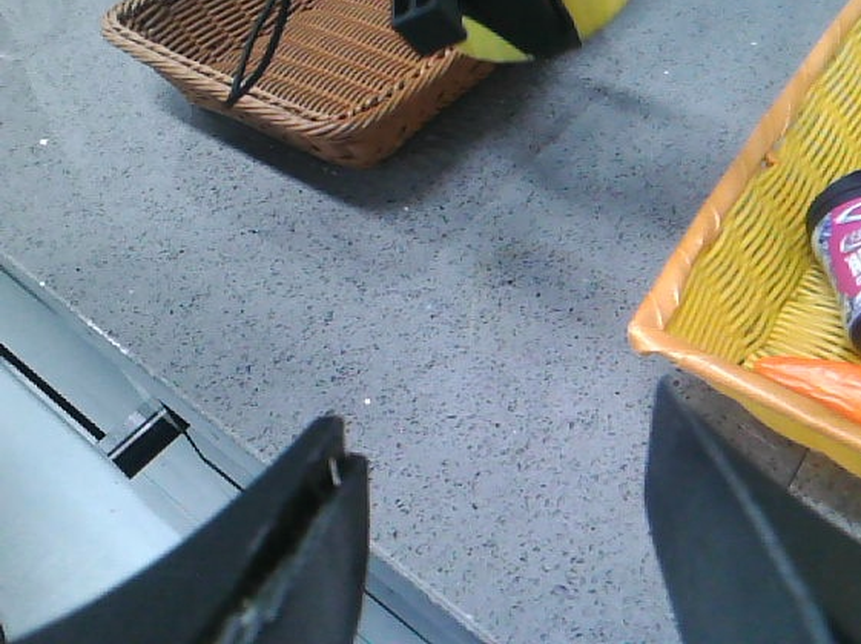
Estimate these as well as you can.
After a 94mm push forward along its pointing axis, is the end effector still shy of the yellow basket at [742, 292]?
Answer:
Yes.
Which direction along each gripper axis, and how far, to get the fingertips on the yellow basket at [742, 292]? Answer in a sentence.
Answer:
Shift 112mm right, 65mm down and 220mm forward.
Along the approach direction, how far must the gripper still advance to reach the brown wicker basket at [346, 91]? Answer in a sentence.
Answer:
That'd be 433mm.
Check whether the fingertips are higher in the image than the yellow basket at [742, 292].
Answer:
No.
